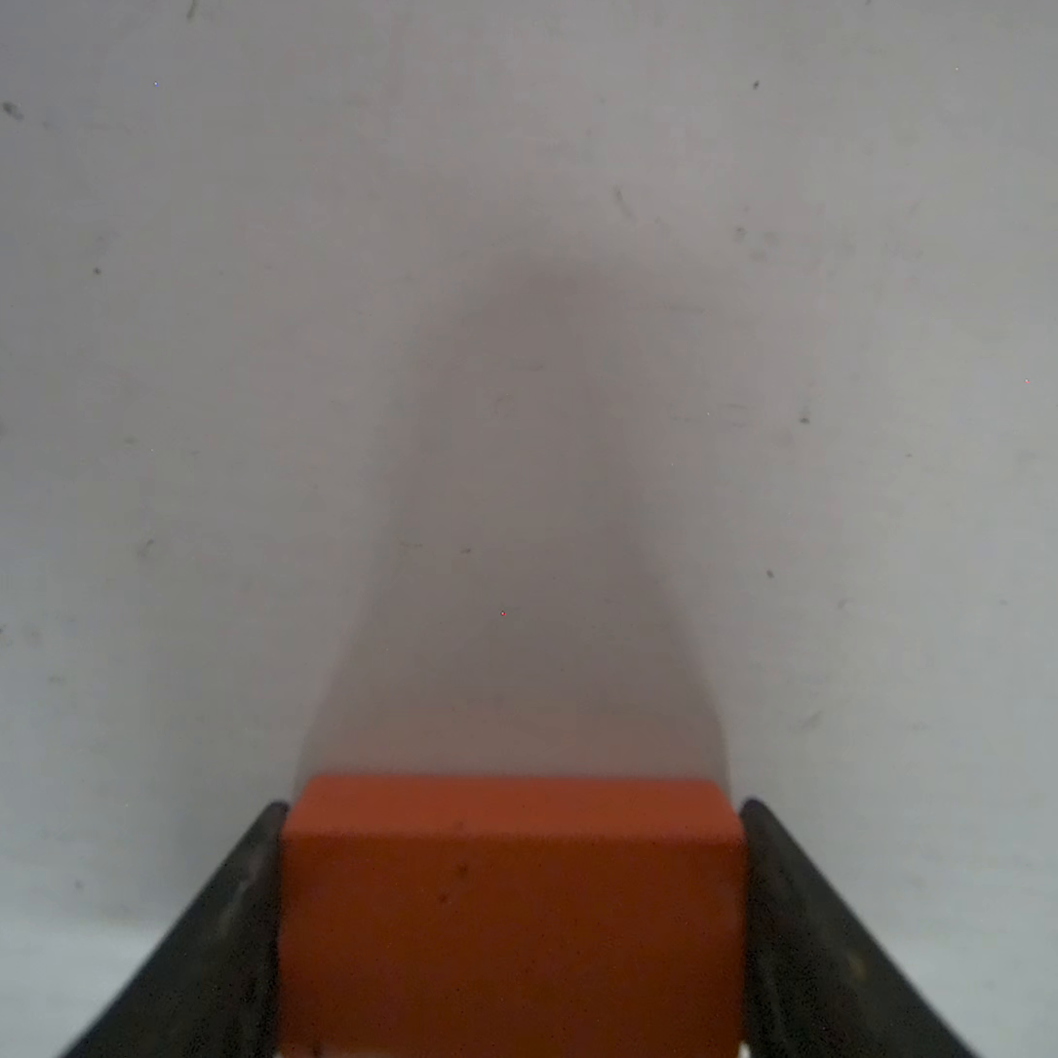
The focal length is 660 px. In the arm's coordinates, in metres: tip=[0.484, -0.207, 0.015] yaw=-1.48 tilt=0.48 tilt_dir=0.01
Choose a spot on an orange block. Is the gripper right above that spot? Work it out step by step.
Orange block: at (510, 918)
Spot straight below the gripper: (510, 831)
Error right in the picture ≈ 0.000 m
Error up in the picture ≈ -0.003 m
Picture right, in the arm's axes = (cos(yaw), sin(yaw)) = (cos(-1.48), sin(-1.48)) = (0.091, -0.996)
Picture up, in the arm's axes = (-sin(yaw), cos(yaw)) = (0.996, 0.091)
Move = error right · picture right + error up · picture up = 0.000 · (0.091, -0.996) + (-0.003) · (0.996, 0.091) = (-0.003, 0.000) m
Target = tip + move = (0.484, -0.207) + (-0.003, 0.000) = (0.481, -0.207) m
Distance to move = √((-0.003)² + 0.000²) = 0.003 m
Lined up (within 0.02 m)? 0.003 < 0.02, so yes
